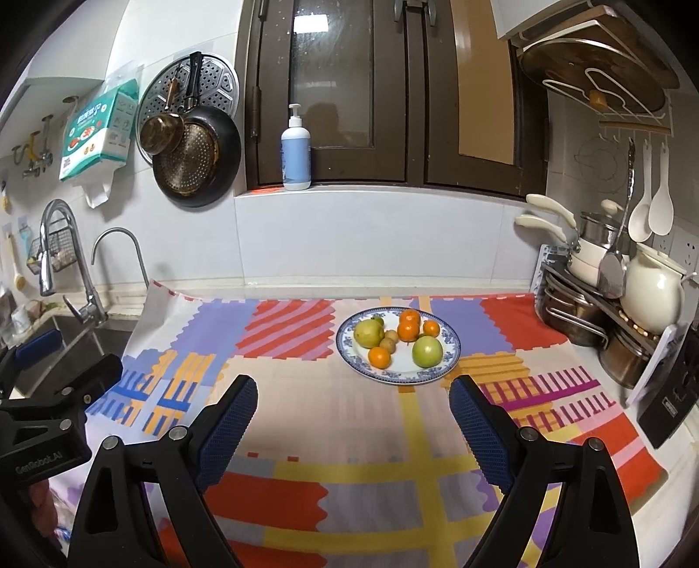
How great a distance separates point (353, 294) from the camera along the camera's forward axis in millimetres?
585

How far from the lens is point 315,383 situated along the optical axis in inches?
14.94

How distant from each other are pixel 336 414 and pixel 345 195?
1.297 ft

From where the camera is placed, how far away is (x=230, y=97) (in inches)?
15.08

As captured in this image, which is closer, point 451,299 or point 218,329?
point 218,329

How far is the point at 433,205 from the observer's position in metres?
0.510

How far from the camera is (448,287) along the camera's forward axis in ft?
1.917

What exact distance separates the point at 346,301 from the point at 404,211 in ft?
0.745

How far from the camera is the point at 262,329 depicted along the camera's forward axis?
50.1cm

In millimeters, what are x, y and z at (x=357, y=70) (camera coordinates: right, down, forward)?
(8, -511, 436)

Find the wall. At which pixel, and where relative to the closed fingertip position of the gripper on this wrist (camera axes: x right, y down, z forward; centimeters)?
(205, 244), offset (-33.8, -16.4, 40.8)

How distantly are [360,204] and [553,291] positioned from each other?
45.9cm

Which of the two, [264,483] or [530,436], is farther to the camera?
[264,483]

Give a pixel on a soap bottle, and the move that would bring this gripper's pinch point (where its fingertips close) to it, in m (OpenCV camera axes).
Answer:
(296, 151), offset (-0.113, -0.328, 0.331)

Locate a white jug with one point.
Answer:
[653, 293]

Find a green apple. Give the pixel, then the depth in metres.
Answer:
(427, 351), 0.395 metres

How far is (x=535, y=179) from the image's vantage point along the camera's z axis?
0.530m

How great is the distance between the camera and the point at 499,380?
1.224 ft

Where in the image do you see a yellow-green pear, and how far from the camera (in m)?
[368,332], 0.433 m

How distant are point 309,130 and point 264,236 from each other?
25.7 centimetres

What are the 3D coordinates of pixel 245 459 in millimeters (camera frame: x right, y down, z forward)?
(-126, 186, 257)

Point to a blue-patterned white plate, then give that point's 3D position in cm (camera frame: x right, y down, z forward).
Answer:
[450, 355], at (16.0, 9.1, 41.9)

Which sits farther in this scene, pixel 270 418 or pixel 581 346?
pixel 581 346
